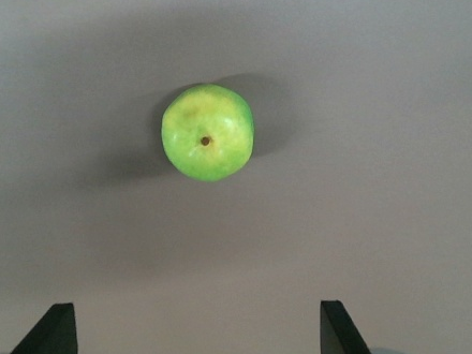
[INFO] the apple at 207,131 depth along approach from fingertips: 17.8 cm
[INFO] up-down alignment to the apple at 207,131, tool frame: up: 6.1 cm
